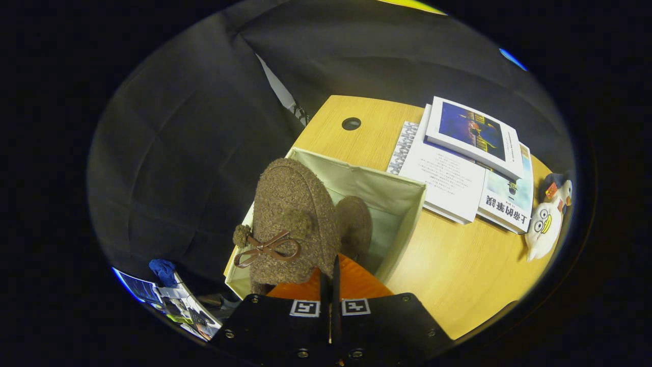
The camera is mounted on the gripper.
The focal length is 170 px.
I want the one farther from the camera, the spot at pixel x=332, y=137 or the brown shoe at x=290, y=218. The spot at pixel x=332, y=137
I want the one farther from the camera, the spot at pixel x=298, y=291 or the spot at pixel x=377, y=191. The spot at pixel x=377, y=191
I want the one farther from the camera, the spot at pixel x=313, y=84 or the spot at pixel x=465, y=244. The spot at pixel x=313, y=84
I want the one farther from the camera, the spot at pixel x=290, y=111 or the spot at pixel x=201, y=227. The spot at pixel x=290, y=111
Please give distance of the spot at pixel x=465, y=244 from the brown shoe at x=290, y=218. 345mm
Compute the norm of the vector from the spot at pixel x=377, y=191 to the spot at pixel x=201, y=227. 833mm
